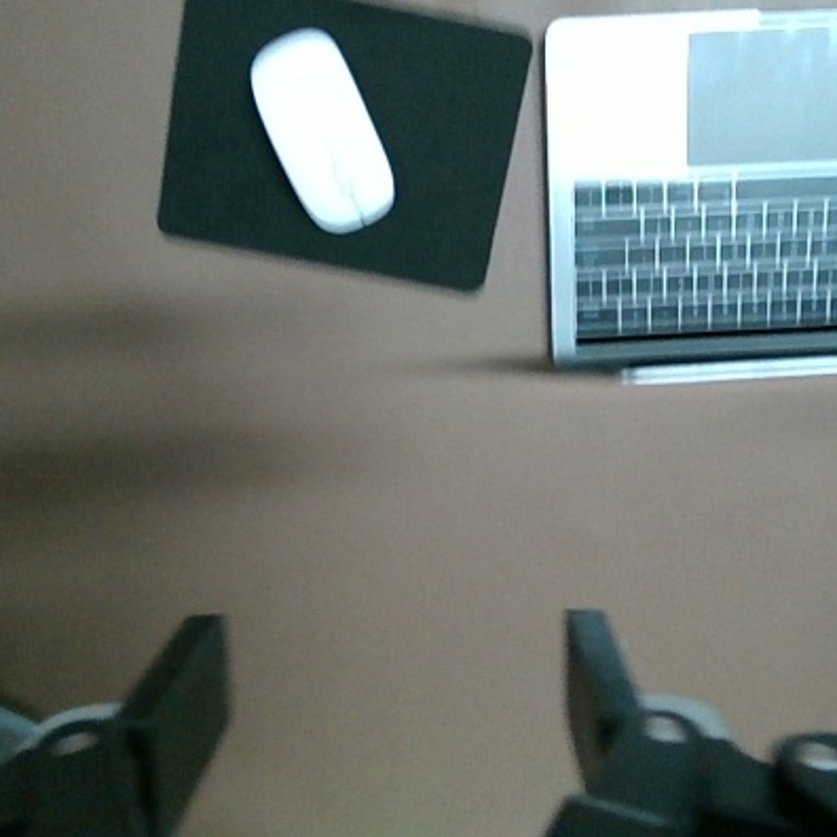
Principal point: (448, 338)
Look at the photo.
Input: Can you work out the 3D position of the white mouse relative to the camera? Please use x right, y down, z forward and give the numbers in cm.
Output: (-7.8, -13.1, 46.7)
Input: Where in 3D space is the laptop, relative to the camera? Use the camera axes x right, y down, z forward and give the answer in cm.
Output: (19.8, -9.4, 49.3)
